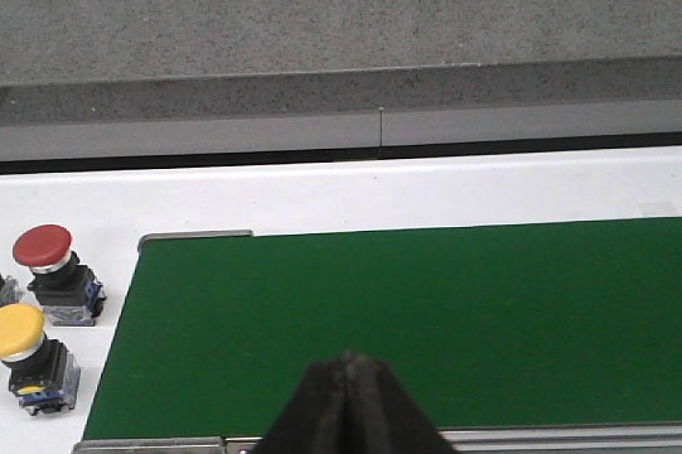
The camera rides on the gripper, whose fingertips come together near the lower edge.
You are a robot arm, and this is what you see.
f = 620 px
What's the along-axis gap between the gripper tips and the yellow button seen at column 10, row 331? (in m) ~0.237 metres
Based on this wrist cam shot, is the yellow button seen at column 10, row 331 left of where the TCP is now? yes
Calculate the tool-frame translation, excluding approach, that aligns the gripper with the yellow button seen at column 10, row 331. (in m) left 0.191 metres, then down 0.096 metres
